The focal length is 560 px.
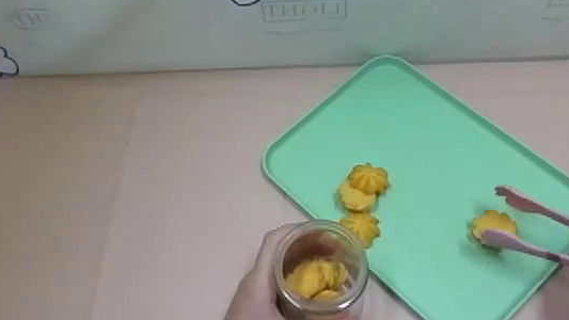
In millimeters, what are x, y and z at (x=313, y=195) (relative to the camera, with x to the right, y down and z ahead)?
(32, 39, 609)

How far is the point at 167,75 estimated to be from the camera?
0.731 metres

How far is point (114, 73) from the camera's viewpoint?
0.738 metres

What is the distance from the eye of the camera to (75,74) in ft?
2.391

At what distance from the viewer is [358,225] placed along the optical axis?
57.5cm

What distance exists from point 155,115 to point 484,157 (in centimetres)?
38.7

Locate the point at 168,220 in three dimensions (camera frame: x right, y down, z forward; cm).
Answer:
(-13.0, 6.8, 61.6)

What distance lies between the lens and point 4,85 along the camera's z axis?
2.405 feet

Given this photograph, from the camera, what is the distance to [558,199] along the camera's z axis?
0.580m

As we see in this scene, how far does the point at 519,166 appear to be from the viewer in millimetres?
608

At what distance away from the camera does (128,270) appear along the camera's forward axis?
23.40 inches

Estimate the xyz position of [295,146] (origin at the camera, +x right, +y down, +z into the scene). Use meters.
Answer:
(0.012, -0.014, 0.636)

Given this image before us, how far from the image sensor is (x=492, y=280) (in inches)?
21.52
